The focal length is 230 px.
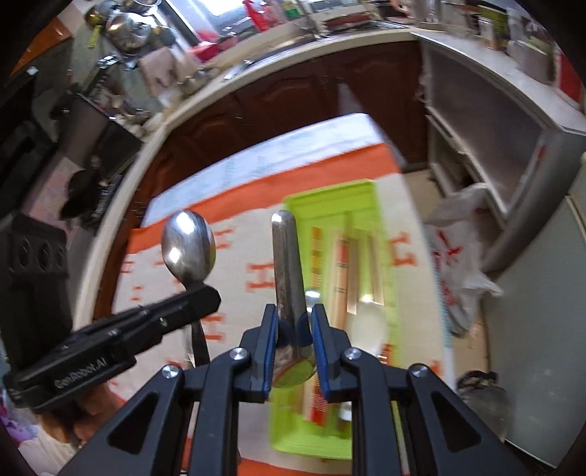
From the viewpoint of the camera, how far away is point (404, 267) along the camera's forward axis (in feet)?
0.717

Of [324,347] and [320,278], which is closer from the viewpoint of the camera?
[324,347]

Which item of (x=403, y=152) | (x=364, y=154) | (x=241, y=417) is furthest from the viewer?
(x=403, y=152)

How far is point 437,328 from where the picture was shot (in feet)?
0.573

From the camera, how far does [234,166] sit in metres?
0.461

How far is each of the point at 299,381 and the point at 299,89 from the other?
85.2 centimetres

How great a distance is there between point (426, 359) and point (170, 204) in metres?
0.613

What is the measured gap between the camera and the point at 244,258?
1.042 ft

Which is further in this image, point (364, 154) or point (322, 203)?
point (364, 154)

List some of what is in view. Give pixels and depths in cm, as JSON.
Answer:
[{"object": "pale spoon", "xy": [370, 324], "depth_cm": 19.1}]

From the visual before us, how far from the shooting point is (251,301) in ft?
0.924

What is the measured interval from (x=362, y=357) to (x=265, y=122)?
35.24 inches

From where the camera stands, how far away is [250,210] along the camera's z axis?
35.9cm

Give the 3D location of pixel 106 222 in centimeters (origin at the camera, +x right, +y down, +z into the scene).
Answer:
(-55.6, -8.7, 48.7)

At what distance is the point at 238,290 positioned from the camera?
0.297 m

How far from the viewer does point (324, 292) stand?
9.72 inches

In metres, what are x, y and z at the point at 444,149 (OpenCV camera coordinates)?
(0.620, -0.420, 0.700)

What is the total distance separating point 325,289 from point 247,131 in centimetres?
79.4
